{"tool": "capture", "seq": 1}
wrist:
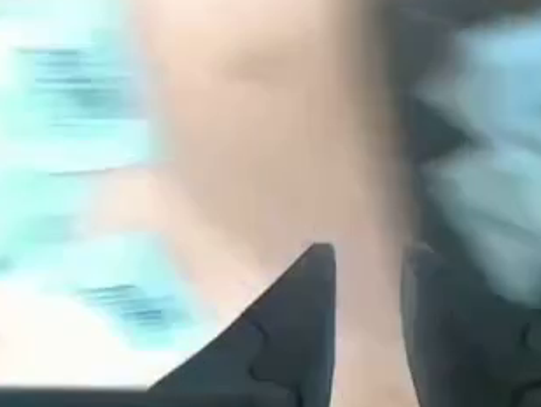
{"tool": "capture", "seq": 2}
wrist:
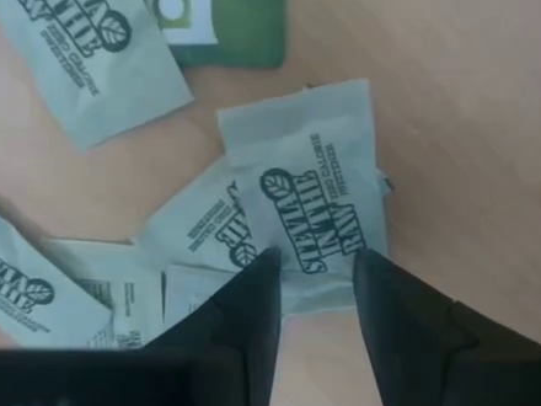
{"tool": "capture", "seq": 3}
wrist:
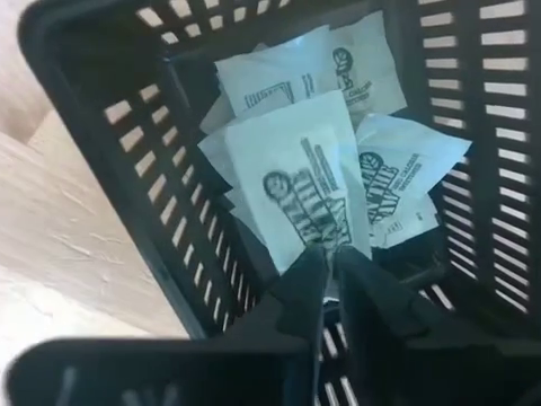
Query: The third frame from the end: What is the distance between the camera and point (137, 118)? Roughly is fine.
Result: That's 21 centimetres.
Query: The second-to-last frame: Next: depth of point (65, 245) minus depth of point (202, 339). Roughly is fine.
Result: Roughly 5 centimetres farther from the camera.
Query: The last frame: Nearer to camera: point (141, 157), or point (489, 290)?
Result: Point (141, 157), it seems.
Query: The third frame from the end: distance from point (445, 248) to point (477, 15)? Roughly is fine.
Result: My estimate is 8 centimetres.
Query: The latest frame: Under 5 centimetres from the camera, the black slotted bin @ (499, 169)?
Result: No
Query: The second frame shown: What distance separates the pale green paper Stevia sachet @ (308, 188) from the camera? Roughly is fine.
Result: It's 10 centimetres away.
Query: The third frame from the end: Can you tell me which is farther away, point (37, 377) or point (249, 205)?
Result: Point (37, 377) sits farther back.
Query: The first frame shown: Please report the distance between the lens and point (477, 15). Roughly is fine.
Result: Close to 18 centimetres.
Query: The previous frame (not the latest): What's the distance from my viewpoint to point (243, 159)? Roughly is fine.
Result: 10 centimetres, roughly.
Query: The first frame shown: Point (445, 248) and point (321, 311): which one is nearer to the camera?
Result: I'd say point (321, 311).
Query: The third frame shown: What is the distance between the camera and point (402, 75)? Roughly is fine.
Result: 13 centimetres, roughly.
